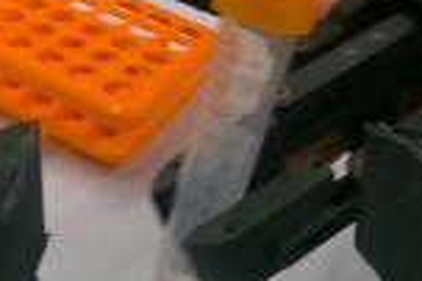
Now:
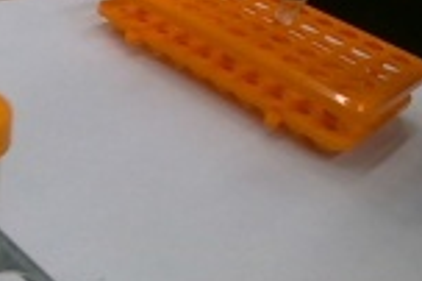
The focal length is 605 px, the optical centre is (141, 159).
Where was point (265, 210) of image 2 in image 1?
hidden
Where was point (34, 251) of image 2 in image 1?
out of view
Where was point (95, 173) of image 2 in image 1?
out of view
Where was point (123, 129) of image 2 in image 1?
out of view
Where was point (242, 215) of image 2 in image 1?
out of view
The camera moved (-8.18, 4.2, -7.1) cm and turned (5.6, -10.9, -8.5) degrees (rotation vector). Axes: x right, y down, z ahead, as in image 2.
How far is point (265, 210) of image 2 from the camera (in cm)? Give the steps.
In image 1: hidden, so can't triangulate
Depth by eye ~ 35.2 cm
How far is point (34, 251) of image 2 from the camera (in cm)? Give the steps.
In image 1: out of view, so can't triangulate
Depth by eye ~ 29.5 cm
